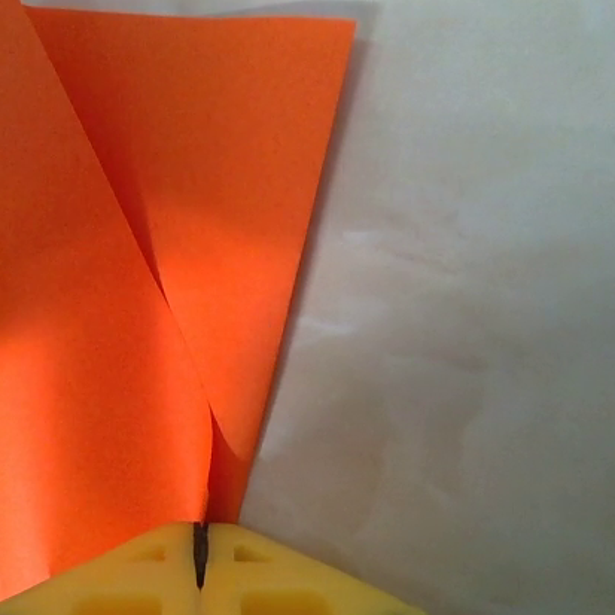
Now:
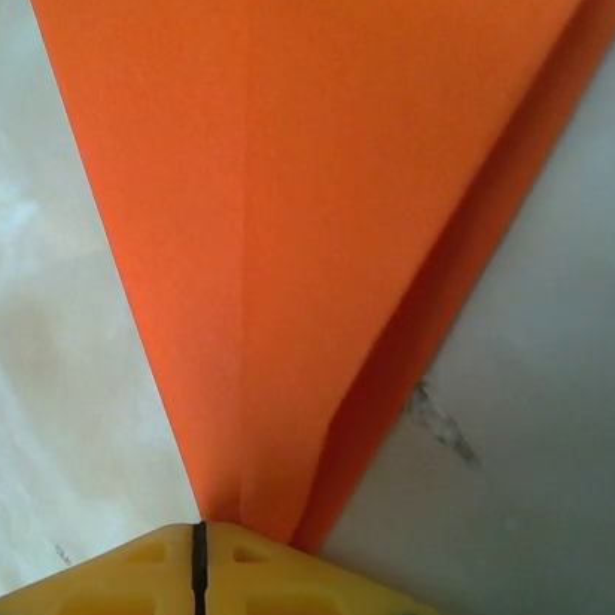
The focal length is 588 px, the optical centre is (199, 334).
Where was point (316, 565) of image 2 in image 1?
on the gripper
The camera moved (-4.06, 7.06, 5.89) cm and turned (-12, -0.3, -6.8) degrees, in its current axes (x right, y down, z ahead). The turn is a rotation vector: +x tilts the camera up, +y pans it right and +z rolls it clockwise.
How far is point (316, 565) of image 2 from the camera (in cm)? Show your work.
Same point in image 1: it moves with the camera, so can't triangulate
Estimated depth ≈ 7.5 cm
